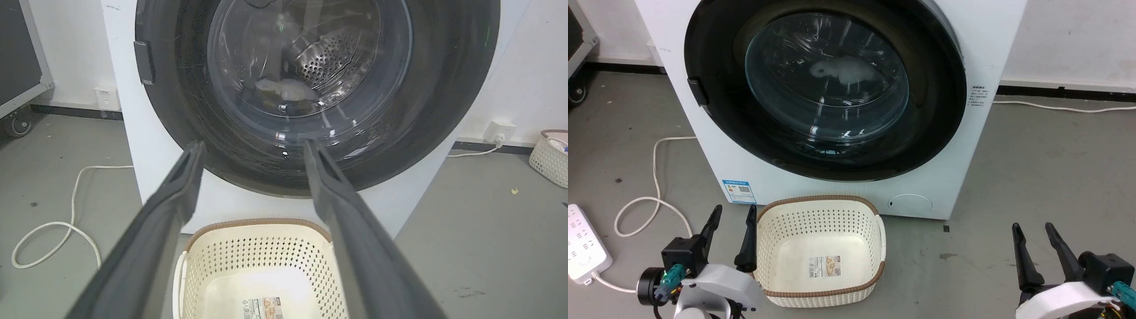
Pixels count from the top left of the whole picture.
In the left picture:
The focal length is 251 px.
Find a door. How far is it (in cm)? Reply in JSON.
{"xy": [443, 82], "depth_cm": 34.9}
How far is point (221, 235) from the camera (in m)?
0.52
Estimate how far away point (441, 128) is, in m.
0.38
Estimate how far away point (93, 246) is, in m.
0.61
